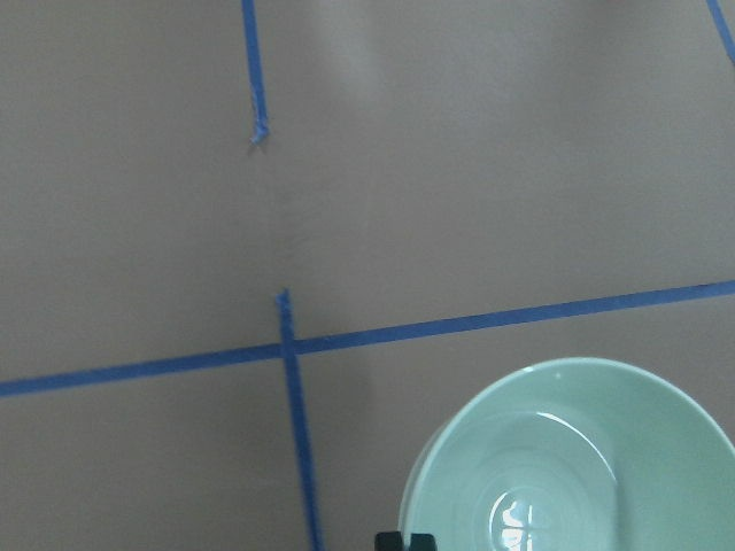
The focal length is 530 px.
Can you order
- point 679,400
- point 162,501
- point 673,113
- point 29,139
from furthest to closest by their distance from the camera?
point 673,113, point 29,139, point 162,501, point 679,400

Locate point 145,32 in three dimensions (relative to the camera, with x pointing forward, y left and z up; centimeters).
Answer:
(42.4, 17.7, 19.6)

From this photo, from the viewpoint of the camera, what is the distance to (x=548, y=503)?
0.22 meters

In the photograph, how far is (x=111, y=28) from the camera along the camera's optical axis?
0.42 meters

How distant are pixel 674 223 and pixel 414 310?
211 mm

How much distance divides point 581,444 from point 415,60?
1.065 ft

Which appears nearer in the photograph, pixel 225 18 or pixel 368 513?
pixel 368 513

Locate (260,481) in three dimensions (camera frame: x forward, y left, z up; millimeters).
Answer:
(339, 69, -129)

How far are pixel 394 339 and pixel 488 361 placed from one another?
0.217ft

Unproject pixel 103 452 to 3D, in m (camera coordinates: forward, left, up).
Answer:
(0.341, 0.169, -0.111)

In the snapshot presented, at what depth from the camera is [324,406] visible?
0.35 m

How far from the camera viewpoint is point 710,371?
14.64 inches

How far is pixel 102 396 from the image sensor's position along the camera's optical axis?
1.147 ft

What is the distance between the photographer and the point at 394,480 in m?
0.34

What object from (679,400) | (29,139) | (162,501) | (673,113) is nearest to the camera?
(679,400)

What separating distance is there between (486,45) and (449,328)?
0.783 feet

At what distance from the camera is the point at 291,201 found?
39.2cm

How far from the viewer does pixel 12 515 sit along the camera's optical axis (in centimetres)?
32.8

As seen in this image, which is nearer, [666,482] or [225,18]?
[666,482]

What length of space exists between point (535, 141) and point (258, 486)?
1.049ft

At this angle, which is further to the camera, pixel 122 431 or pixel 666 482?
pixel 122 431

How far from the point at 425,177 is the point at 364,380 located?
0.518 feet

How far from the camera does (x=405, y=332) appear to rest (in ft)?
1.21
